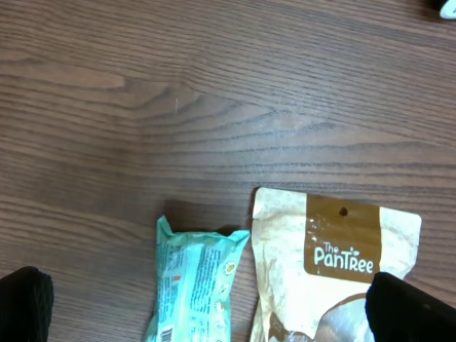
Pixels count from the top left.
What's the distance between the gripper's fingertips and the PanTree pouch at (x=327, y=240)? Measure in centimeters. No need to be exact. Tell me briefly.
My estimate: 21 cm.
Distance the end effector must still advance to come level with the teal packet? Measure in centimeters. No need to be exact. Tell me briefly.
About 14 cm, forward only.
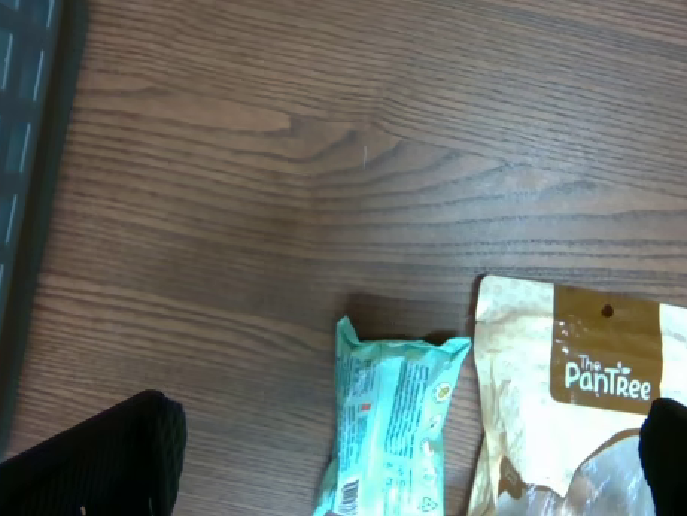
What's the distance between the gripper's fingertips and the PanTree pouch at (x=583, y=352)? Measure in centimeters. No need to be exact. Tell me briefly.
My estimate: 21 cm.
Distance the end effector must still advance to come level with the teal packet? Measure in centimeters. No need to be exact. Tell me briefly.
About 14 cm, forward only.
